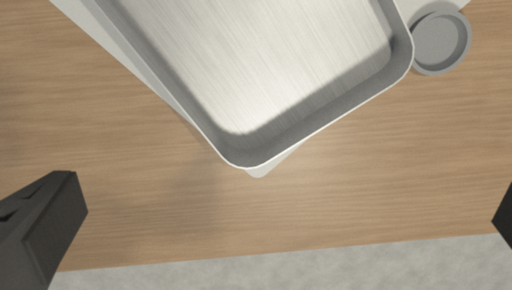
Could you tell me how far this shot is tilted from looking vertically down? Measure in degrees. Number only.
26
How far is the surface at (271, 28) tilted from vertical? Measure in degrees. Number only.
90
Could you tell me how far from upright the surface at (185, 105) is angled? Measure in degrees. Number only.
0
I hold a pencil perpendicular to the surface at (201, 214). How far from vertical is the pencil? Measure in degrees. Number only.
0
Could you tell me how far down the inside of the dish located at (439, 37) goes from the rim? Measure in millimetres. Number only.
9
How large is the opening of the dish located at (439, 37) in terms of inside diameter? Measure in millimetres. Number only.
53
